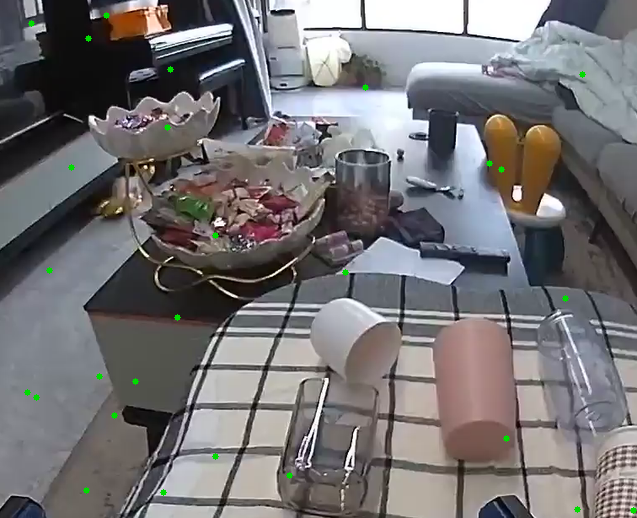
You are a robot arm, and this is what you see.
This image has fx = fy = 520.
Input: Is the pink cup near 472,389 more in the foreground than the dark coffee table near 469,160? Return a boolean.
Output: True
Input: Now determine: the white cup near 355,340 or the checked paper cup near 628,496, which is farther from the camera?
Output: The white cup.
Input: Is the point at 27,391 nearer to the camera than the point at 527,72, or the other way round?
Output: The point at 27,391.
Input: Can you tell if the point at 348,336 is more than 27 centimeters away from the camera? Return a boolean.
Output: True
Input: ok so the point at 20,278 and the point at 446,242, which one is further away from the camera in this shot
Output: The point at 20,278.
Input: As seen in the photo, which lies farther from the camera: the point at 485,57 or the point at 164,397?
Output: The point at 485,57.
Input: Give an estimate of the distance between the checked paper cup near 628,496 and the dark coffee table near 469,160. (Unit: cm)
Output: 117.9 centimeters.
